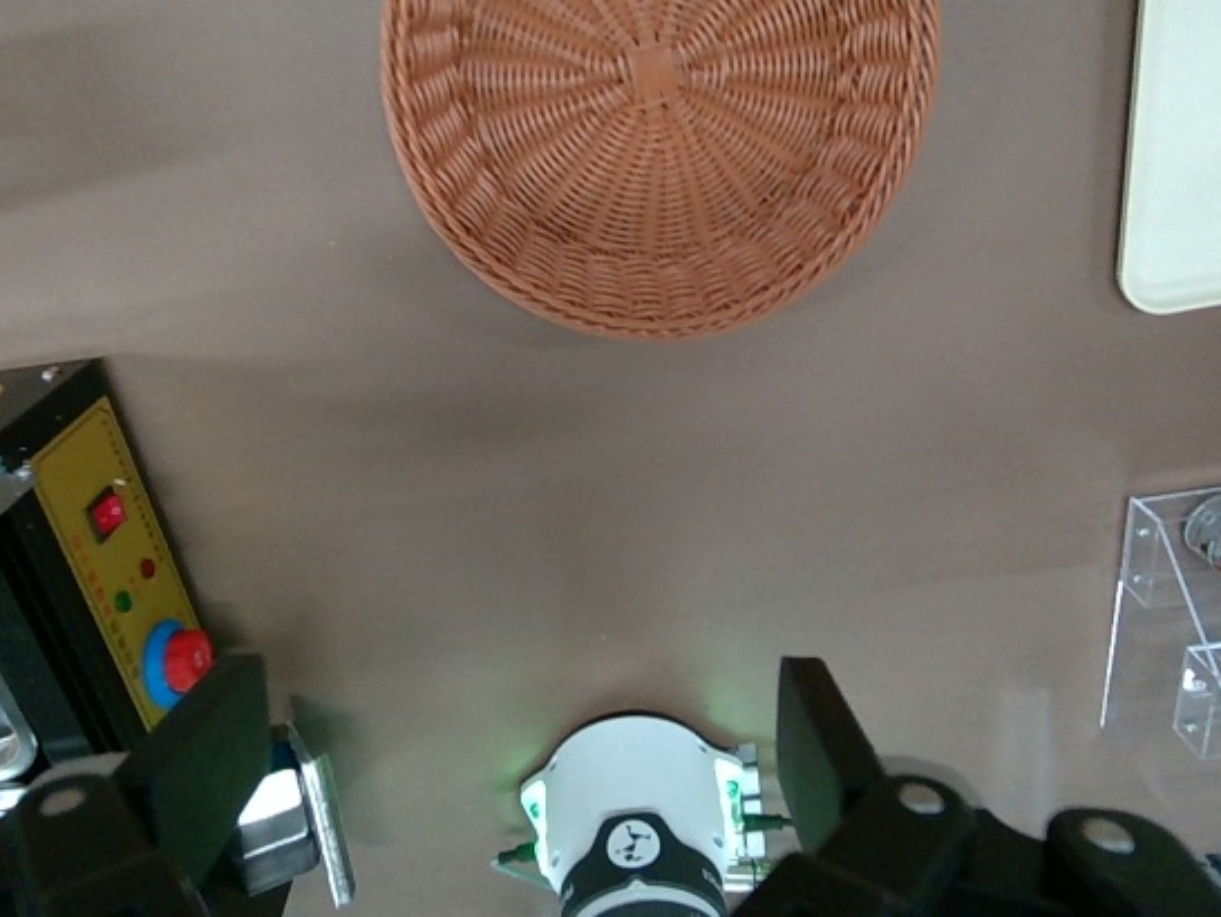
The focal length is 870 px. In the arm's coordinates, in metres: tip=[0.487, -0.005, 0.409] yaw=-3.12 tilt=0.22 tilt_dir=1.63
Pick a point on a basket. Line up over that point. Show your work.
Basket: pixel (658, 79)
Spot straight below the gripper: (562, 232)
Gap right in the image: about 0.058 m
Gap up in the image: about 0.088 m
Image right, in the arm's axes = (cos(yaw), sin(yaw)) = (cos(-3.12), sin(-3.12)) = (-1.000, -0.022)
Image up, in the arm's axes = (-sin(yaw), cos(yaw)) = (0.022, -1.000)
Move = gap right * image right + gap up * image up = 0.058 * (-1.000, -0.022) + 0.088 * (0.022, -1.000) = (-0.056, -0.089) m
New position = tip + move = (0.487, -0.005) + (-0.056, -0.089) = (0.431, -0.094) m
Distance to move = sqrt((-0.056)^2 + (-0.089)^2) = 0.105 m
Lined up to begin with (within 0.02 m)? 0.105 >= 0.02, so no
